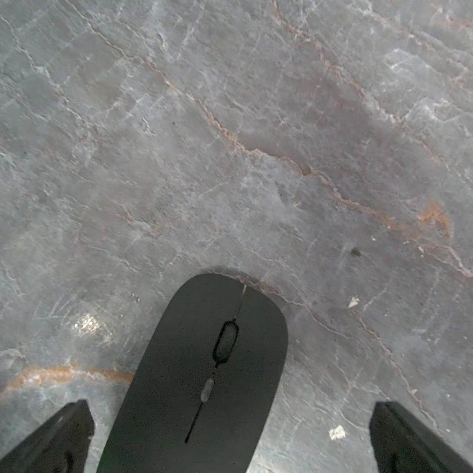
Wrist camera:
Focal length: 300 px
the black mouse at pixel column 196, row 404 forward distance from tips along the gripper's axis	1.6 cm
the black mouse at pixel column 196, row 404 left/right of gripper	left
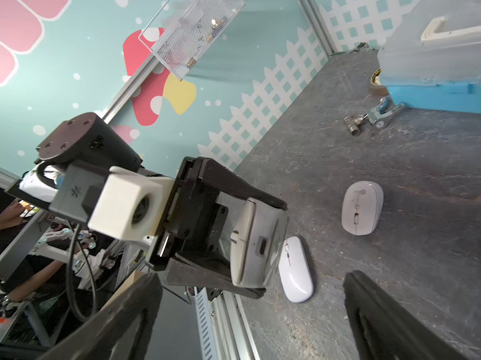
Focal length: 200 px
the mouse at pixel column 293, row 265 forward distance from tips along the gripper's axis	20.0 cm
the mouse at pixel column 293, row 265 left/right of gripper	right
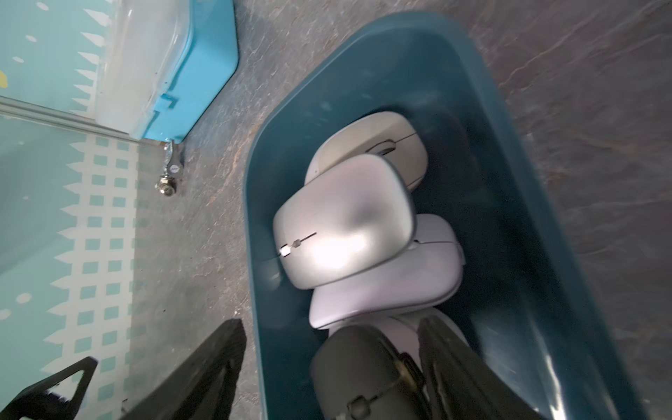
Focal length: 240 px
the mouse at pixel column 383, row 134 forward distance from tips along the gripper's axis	9.1 cm
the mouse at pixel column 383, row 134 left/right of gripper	right
